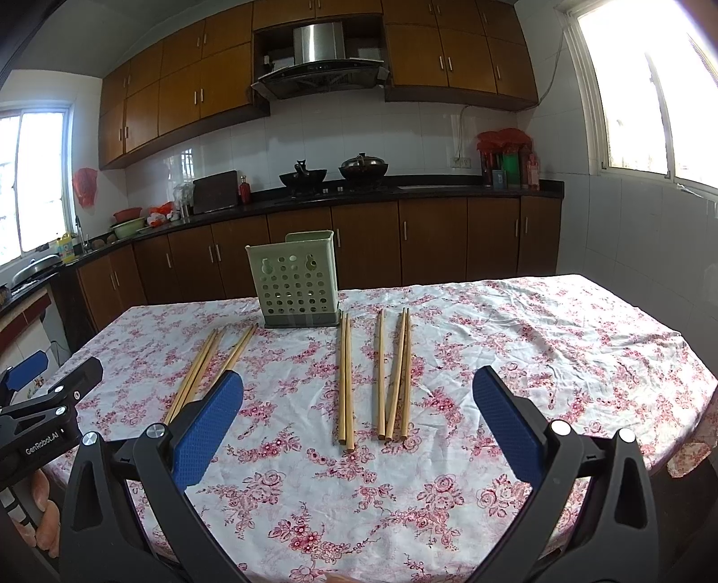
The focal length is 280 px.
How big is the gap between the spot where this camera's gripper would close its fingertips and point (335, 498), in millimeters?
140

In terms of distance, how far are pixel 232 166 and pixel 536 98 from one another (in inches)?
95.95

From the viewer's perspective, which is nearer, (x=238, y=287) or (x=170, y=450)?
(x=170, y=450)

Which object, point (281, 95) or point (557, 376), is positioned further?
point (281, 95)

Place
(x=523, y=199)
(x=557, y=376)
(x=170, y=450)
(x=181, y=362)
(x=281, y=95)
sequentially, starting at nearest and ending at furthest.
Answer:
(x=170, y=450) → (x=557, y=376) → (x=181, y=362) → (x=523, y=199) → (x=281, y=95)

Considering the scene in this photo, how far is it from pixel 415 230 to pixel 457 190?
1.153ft

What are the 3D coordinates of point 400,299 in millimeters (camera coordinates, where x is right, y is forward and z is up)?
(80, 518, -16)

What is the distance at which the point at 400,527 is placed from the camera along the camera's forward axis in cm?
14.8

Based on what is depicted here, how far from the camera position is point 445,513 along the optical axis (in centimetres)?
15.4

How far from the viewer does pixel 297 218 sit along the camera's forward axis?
151.5 cm

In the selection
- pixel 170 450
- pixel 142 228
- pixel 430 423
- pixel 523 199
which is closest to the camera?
pixel 170 450

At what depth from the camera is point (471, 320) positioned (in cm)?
42.7

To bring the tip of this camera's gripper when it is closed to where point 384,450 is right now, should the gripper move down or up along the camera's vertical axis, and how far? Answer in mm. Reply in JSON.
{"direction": "down", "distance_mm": 108}

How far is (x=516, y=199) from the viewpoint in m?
1.463

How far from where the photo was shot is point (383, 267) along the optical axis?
163.8cm

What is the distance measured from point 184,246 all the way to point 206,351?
1.525 meters

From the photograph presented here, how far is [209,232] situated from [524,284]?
166.7cm

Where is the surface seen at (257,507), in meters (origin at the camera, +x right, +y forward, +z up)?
(-0.083, 0.164, -0.177)

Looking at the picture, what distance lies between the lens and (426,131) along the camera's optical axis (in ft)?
5.980

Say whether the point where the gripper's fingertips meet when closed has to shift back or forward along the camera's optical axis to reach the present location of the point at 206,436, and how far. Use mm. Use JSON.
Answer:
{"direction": "back", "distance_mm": 56}

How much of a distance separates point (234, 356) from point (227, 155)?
2.109m

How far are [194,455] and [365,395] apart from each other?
0.803ft

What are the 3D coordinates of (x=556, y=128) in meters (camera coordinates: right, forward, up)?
(1.373, 1.297, 1.129)

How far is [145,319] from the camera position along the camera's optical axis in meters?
0.504

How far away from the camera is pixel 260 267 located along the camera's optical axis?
1.335 ft

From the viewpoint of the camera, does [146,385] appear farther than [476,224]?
No

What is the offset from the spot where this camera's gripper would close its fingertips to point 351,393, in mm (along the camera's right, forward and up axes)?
(-9, 162, -75)
